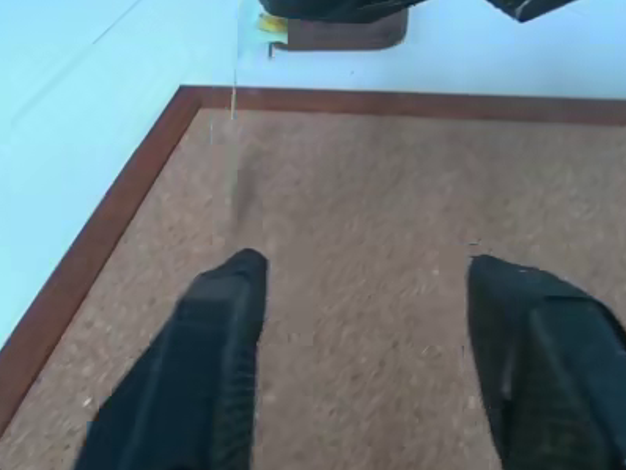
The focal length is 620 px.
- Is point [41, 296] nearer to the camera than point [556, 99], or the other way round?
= point [41, 296]
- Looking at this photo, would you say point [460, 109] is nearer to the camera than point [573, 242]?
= no
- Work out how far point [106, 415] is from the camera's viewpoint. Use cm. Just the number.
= 6.7
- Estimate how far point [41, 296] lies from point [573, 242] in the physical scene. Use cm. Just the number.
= 19.7
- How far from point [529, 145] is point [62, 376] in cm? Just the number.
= 20.8
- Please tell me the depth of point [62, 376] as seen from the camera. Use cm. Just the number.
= 20.5
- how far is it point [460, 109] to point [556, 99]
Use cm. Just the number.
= 4.6
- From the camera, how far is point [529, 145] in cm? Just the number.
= 27.1
